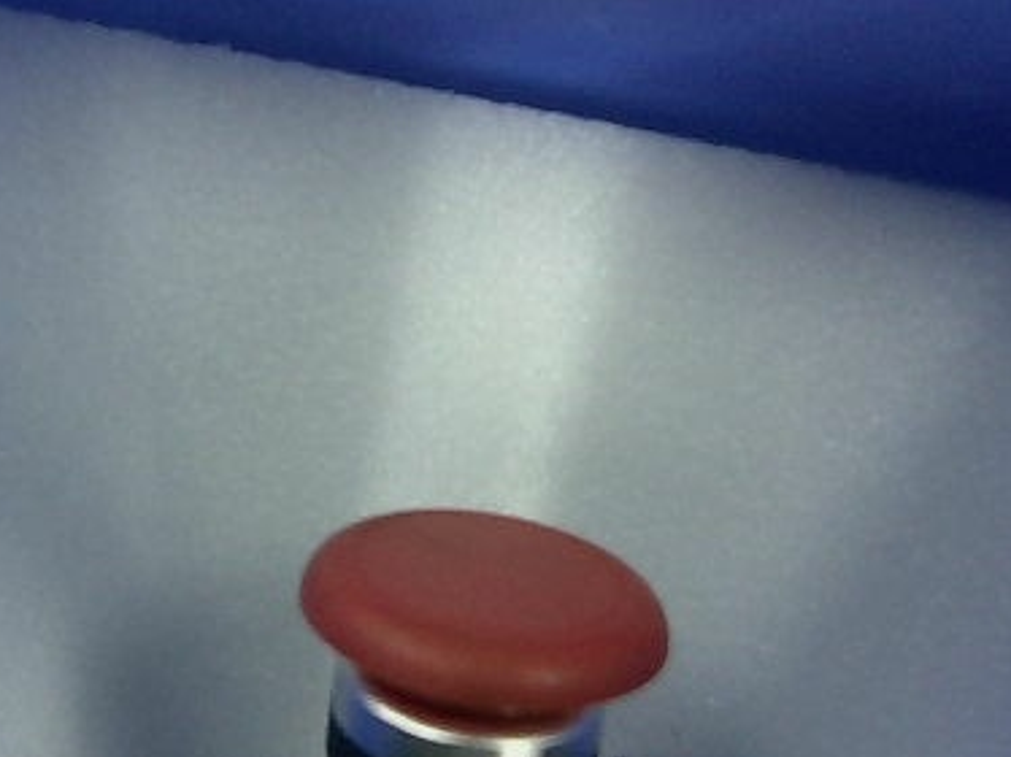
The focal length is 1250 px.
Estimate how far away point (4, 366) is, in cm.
17.9
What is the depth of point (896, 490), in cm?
17.8
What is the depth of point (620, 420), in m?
0.178
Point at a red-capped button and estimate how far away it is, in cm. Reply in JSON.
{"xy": [482, 617], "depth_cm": 14.0}
